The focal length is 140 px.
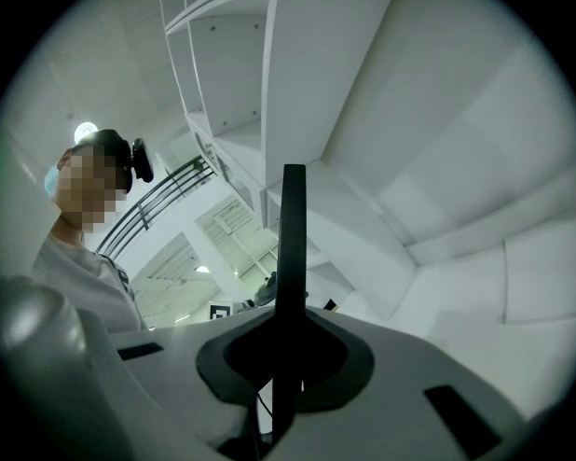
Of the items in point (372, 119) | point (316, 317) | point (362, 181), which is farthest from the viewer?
point (362, 181)

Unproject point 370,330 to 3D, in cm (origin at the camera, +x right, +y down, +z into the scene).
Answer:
(4.5, 5.6, 6.1)

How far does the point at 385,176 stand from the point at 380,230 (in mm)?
143

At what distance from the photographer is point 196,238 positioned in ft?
5.450

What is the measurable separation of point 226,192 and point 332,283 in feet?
6.060

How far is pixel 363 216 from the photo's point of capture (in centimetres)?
34.7

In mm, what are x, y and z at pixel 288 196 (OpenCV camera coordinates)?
(0, -26, 106)

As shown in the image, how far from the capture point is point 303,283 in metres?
0.091

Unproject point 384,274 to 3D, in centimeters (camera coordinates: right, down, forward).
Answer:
(24.4, 11.2, 30.6)

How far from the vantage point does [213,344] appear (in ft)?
0.167

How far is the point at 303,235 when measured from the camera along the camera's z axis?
0.324 ft

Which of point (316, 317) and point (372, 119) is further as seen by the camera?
point (372, 119)

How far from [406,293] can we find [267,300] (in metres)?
0.739

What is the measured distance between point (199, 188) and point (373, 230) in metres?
2.204

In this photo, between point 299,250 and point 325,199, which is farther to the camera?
point 325,199

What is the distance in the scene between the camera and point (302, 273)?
9.3 cm

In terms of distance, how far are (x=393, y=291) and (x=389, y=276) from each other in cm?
4.4

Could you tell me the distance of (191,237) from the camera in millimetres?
1653

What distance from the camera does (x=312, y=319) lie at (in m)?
0.080

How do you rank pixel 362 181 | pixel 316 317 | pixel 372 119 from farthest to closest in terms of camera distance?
pixel 362 181 → pixel 372 119 → pixel 316 317

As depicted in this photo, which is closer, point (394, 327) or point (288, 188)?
point (288, 188)

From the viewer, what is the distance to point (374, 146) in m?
0.276

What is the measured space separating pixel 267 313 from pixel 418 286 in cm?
42.0
